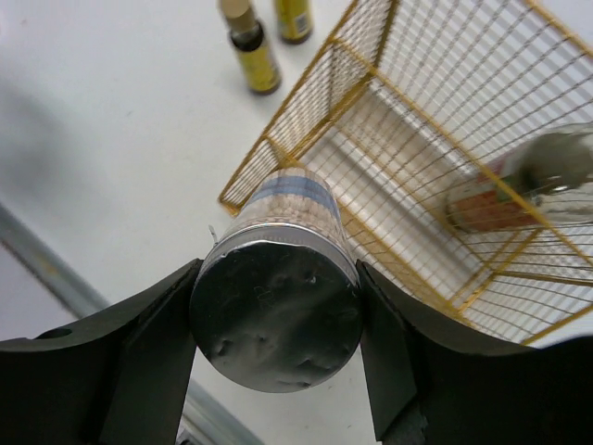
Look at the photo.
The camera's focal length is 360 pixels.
Query: Which sits further from the lens, the surface at <153, 95> or the red label at pixel <486, 203>?
Result: the surface at <153, 95>
Query: What's the camera depth reading for the surface at <191, 301>? (Unit: millimetres)
Result: 114 mm
Query: Quick one: depth of the surface at <492, 213>? (Unit: millimetres)
Result: 291 mm
Query: Which is nearest the camera out of the surface at <234, 305> and the surface at <276, 414>?
Result: the surface at <234, 305>
Query: What's the z-distance of the surface at <145, 135> from the camera? (Unit: millimetres)
Result: 467 mm
Query: Work out how far the surface at <307, 129> is from the camera's viewpoint. (Unit: millimetres)
Result: 432 mm
